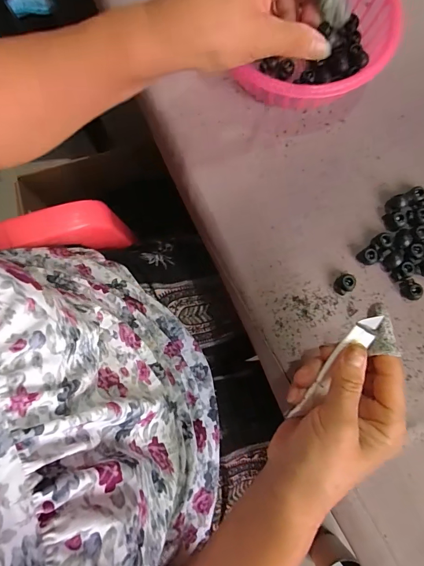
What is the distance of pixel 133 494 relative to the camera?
20.8 cm

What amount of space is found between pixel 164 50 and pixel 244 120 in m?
0.13

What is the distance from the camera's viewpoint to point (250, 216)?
343 mm

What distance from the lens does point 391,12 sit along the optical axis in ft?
1.13

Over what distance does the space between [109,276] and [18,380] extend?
21.2 cm

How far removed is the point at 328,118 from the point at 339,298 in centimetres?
18.1

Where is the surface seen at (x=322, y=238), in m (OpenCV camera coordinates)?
(0.103, -0.041, 0.336)

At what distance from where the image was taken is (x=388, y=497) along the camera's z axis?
287mm

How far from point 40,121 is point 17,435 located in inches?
9.34

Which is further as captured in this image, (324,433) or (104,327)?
(104,327)

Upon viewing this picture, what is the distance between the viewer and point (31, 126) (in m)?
0.30

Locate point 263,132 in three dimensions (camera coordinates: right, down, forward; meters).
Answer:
(0.051, -0.148, 0.361)

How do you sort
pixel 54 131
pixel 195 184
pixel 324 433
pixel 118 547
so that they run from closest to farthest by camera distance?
pixel 118 547 → pixel 324 433 → pixel 54 131 → pixel 195 184

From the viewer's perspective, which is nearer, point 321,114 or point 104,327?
point 104,327

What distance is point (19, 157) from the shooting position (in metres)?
0.32

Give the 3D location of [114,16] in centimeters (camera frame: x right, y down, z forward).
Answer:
(-6.5, -17.7, 25.0)

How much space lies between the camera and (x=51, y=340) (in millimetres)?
201

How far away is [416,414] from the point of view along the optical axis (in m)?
0.30

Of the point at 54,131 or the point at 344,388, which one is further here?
the point at 54,131

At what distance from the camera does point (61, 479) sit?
177 millimetres

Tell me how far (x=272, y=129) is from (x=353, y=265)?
0.15 m

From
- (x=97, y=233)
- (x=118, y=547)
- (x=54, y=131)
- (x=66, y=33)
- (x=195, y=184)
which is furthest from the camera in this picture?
(x=97, y=233)

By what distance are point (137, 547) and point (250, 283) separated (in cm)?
21.1
